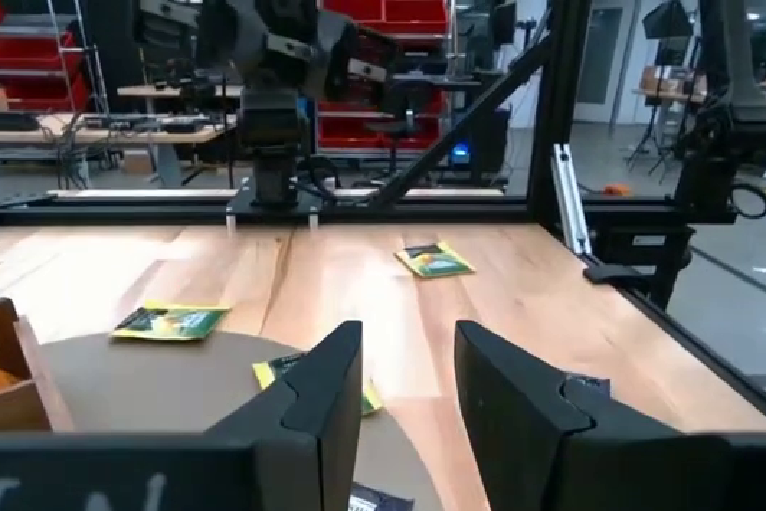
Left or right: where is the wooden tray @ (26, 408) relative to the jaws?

Left

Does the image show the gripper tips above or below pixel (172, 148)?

Below

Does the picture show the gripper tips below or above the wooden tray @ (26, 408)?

Above

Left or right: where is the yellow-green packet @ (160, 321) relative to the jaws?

Left

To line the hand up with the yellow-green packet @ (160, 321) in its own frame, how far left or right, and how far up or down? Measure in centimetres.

18 centimetres left / 12 centimetres down

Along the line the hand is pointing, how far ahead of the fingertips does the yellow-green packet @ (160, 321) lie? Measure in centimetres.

24 centimetres

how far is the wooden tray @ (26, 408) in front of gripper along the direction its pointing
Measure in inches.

4 inches

